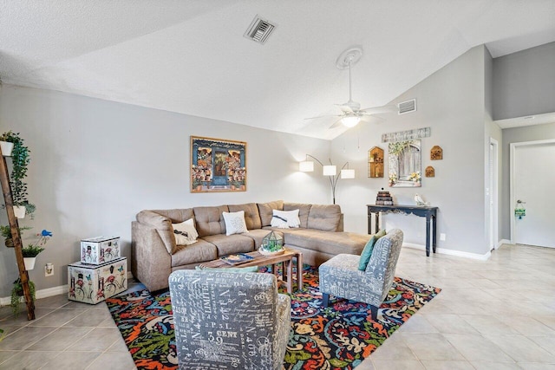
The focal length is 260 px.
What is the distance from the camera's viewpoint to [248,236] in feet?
12.9

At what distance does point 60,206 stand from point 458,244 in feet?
19.6

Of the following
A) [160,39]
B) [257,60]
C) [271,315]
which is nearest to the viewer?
[271,315]

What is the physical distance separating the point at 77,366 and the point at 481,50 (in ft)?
21.0

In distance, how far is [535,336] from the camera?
86.5 inches

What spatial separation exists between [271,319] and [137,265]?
8.77ft

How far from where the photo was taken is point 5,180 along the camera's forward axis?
242 centimetres

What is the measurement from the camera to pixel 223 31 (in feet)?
9.37

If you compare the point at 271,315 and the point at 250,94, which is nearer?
the point at 271,315

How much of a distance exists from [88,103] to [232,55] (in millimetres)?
1914

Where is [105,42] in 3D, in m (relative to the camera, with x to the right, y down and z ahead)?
(-1.70, -1.42, 2.57)

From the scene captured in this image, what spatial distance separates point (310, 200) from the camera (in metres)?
6.21

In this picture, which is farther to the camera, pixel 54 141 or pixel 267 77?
pixel 267 77

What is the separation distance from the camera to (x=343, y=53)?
146 inches

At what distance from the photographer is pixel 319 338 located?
216cm

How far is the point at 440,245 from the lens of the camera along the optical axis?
476 centimetres

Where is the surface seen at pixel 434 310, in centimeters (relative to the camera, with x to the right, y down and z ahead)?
(160, 128, 264)

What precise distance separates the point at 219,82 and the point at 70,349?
327 centimetres

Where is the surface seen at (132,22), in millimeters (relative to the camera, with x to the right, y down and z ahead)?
(-1344, -1509, 2398)

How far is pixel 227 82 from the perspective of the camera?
368 centimetres

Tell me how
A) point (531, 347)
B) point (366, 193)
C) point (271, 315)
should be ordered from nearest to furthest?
point (271, 315) < point (531, 347) < point (366, 193)

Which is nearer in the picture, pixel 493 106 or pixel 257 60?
pixel 257 60

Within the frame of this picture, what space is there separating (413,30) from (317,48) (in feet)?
4.63
